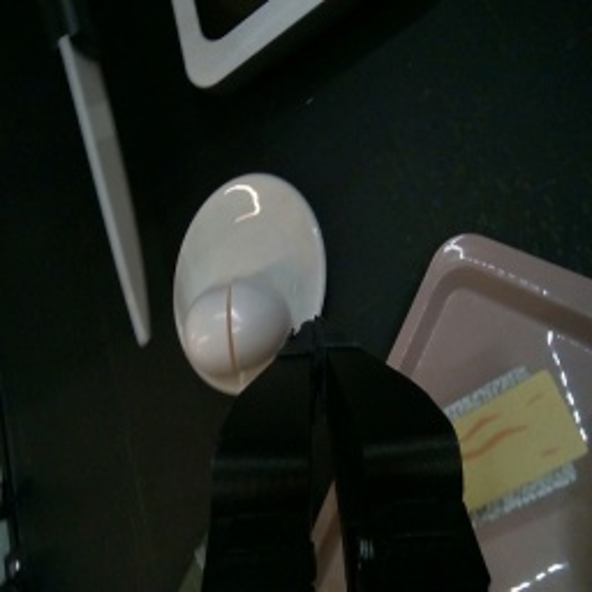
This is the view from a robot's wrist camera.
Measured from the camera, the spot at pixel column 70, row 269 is 27.3 centimetres away.
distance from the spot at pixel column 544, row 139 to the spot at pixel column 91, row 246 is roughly 29.6 centimetres
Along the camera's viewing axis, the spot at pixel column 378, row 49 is 22.6 centimetres out.
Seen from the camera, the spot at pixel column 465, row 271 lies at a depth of 17.6 centimetres.
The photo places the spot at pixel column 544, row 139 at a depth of 18.4 centimetres.
